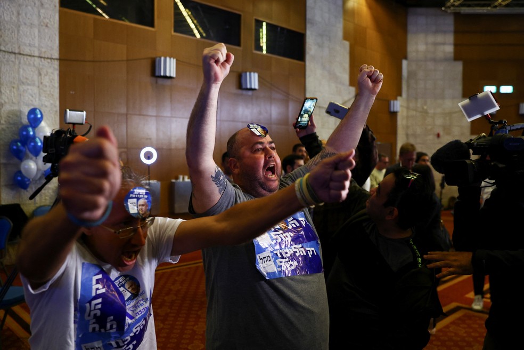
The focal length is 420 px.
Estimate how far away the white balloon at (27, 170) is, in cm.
566.0
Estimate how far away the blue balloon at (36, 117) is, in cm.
576.2
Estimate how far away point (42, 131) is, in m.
5.918
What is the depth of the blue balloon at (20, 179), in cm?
577.3
